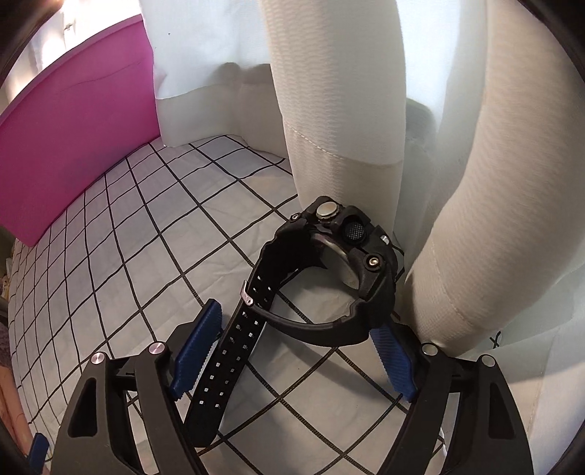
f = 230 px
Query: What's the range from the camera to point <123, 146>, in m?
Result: 0.209 metres.
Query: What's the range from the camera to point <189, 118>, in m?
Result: 0.198 metres.
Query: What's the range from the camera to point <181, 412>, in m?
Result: 0.088 metres.
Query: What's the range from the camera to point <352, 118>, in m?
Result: 0.071 metres.
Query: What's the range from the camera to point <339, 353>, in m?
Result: 0.107 metres.
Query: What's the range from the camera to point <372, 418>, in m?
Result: 0.086 metres.
